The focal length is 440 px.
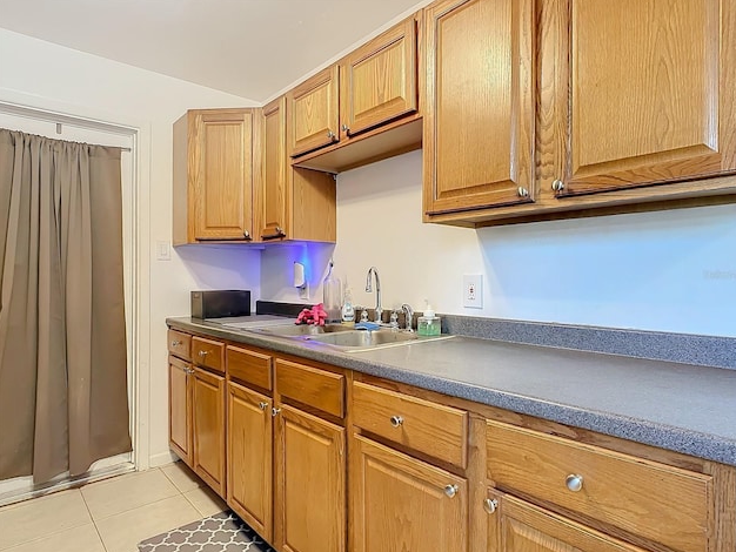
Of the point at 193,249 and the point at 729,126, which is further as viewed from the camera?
the point at 193,249

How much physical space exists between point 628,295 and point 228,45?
7.18 ft

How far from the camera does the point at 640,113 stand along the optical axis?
102cm

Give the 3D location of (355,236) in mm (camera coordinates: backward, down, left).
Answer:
(-2272, -205, 64)

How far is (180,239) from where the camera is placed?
2.55 m

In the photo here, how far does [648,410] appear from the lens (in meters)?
0.77

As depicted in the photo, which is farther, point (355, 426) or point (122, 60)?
point (122, 60)

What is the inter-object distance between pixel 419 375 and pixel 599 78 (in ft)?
2.84

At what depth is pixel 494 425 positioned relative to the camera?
93cm

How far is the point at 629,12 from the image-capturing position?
1.03 meters

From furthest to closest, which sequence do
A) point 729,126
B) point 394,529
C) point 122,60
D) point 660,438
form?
1. point 122,60
2. point 394,529
3. point 729,126
4. point 660,438

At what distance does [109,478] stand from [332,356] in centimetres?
193

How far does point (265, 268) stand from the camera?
2.97 metres

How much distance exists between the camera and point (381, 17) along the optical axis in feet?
6.65

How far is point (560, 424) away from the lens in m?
0.82

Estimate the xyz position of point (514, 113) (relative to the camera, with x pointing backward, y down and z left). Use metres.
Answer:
(-1.25, -0.47, -0.42)

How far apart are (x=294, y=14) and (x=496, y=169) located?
134cm

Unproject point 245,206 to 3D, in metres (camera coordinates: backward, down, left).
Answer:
(-2.42, -0.39, 0.68)

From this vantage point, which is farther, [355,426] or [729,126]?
[355,426]

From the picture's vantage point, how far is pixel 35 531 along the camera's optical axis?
193 cm

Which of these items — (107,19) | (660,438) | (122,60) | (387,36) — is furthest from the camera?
(122,60)

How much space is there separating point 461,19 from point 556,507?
1.40m

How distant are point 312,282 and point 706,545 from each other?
212 cm
